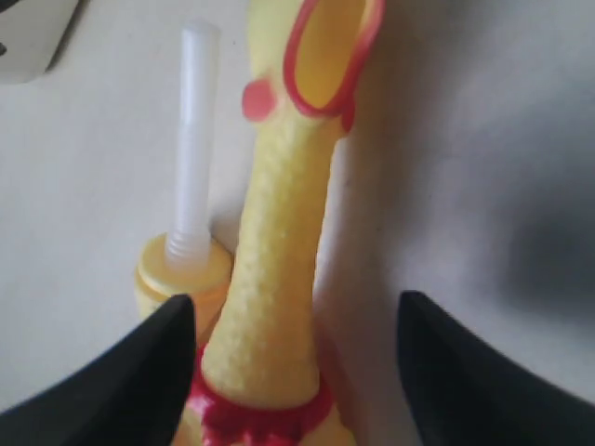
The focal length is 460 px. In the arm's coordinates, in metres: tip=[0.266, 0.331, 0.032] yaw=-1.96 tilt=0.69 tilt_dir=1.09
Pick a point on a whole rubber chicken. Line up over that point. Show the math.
Whole rubber chicken: pixel (261, 394)
Going straight down, the gripper lands at: (378, 270)
Offset right in the image: about -0.010 m
Offset up in the image: about -0.026 m
Image right, in the arm's axes = (cos(yaw), sin(yaw)) = (cos(-1.96), sin(-1.96)) = (-0.379, -0.925)
Image up, in the arm's axes = (-sin(yaw), cos(yaw)) = (0.925, -0.379)
Move = offset right * image right + offset up * image up = -0.010 * (-0.379, -0.925) + (-0.026) * (0.925, -0.379) = (-0.020, 0.019) m
New position = tip + move = (0.266, 0.331) + (-0.020, 0.019) = (0.246, 0.350) m
Distance to move = sqrt((-0.020)^2 + 0.019^2) = 0.028 m
Lined up before moving (within 0.02 m)? 0.028 >= 0.02, so no
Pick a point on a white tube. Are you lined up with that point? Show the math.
White tube: pixel (189, 237)
Going straight down, the gripper lands at: (378, 270)
Offset right in the image: about -0.071 m
Offset up in the image: about -0.001 m
Image right, in the arm's axes = (cos(yaw), sin(yaw)) = (cos(-1.96), sin(-1.96)) = (-0.379, -0.925)
Image up, in the arm's axes = (-sin(yaw), cos(yaw)) = (0.925, -0.379)
Move = offset right * image right + offset up * image up = -0.071 * (-0.379, -0.925) + (-0.001) * (0.925, -0.379) = (0.026, 0.066) m
New position = tip + move = (0.266, 0.331) + (0.026, 0.066) = (0.292, 0.397) m
Distance to move = sqrt(0.026^2 + 0.066^2) = 0.071 m
Lined up (within 0.02 m)? 0.071 >= 0.02, so no
